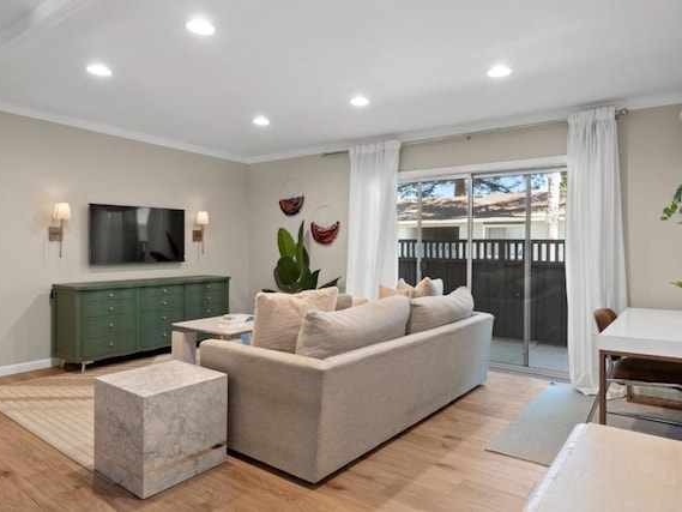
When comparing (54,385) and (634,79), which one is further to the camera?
(54,385)

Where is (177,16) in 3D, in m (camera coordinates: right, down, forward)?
(-0.91, -1.35, 2.69)

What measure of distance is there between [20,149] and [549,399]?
522 cm

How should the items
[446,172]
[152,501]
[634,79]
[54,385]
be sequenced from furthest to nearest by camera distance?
[446,172] > [54,385] > [634,79] > [152,501]

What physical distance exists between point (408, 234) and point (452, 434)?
2.77 meters

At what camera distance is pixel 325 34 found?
9.49 feet

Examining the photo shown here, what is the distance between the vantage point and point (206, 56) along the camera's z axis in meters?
3.24

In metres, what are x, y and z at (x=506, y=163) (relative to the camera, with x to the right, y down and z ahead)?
(1.64, -0.91, 4.64)

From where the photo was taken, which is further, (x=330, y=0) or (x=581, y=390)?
(x=581, y=390)

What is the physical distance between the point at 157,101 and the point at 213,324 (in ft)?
6.66

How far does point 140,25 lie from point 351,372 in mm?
2335

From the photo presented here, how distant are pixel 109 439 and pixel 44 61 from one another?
2.62m

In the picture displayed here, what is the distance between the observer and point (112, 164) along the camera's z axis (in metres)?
5.22

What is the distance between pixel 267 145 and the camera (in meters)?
6.00

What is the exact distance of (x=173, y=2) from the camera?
2557 millimetres

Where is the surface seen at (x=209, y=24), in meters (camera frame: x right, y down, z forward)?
(-0.76, -1.34, 2.78)

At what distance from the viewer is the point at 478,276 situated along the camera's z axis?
196 inches

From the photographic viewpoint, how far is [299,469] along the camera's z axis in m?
2.43

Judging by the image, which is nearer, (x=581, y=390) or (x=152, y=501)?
(x=152, y=501)

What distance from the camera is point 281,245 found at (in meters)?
5.91

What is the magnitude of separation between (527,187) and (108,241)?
4407 millimetres

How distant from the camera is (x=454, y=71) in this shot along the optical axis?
3434mm

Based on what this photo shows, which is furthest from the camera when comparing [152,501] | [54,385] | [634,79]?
[54,385]
